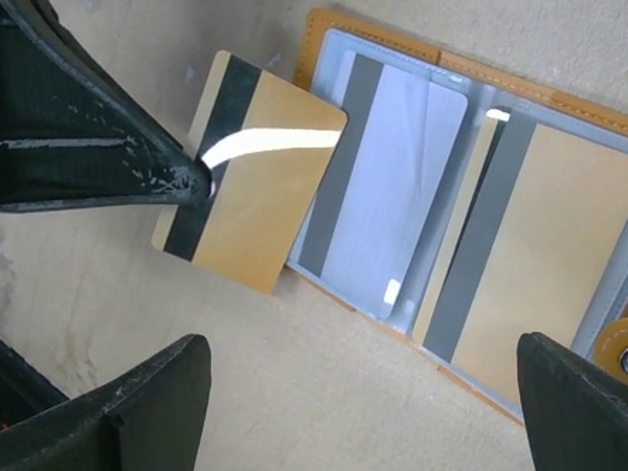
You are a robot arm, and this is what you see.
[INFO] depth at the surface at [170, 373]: 12 cm
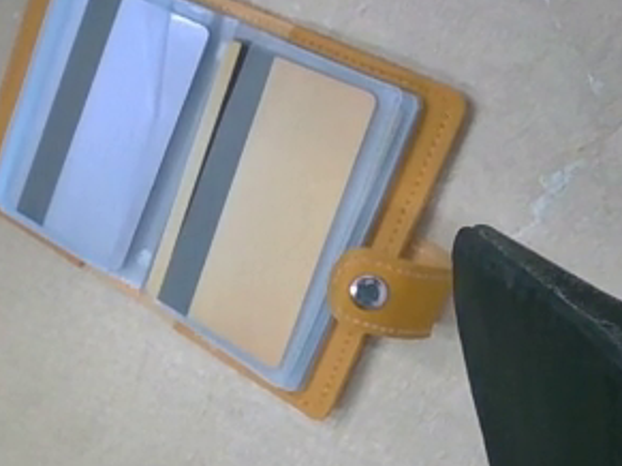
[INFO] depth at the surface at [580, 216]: 25 cm
